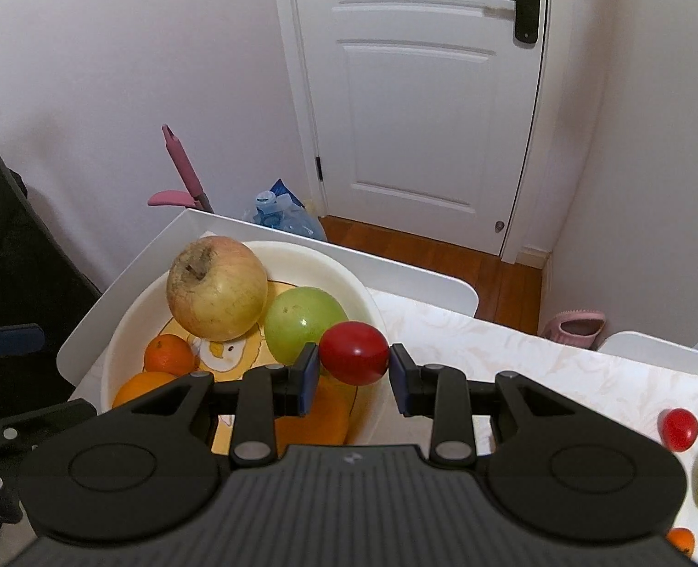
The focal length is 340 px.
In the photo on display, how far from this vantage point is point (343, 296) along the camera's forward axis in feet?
0.72

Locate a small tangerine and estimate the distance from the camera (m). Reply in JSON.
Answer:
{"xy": [168, 352], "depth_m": 0.191}

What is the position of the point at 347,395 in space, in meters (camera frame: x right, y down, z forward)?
(-0.001, 0.064, 0.188)

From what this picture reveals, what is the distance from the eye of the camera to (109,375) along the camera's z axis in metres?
0.19

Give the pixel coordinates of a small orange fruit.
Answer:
[680,540]

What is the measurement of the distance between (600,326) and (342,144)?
0.97 metres

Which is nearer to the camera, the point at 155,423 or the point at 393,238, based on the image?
the point at 155,423

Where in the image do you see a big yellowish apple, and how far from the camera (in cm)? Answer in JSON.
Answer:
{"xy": [216, 287], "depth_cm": 18.6}

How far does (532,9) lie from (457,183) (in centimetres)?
61.7

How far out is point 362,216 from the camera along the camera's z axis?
1341 mm

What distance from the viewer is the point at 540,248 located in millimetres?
1067

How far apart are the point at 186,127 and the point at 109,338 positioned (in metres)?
0.67

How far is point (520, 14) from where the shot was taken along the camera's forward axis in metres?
0.55

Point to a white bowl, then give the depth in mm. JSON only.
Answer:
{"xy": [301, 250], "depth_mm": 232}

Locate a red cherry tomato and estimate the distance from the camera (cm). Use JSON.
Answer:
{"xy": [353, 359], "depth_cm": 12.6}

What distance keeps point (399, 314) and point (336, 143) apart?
103.7 centimetres

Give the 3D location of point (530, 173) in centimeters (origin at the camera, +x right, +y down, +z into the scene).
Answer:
(54.3, -32.7, 88.5)

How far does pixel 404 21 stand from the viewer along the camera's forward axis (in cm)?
71.0

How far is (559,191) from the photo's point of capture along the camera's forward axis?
873 mm

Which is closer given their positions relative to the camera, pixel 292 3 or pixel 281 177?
pixel 292 3

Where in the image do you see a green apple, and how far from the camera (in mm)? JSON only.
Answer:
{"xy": [301, 322], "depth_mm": 180}

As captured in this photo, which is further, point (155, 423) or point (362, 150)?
point (362, 150)

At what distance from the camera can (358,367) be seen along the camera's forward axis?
12.6 centimetres
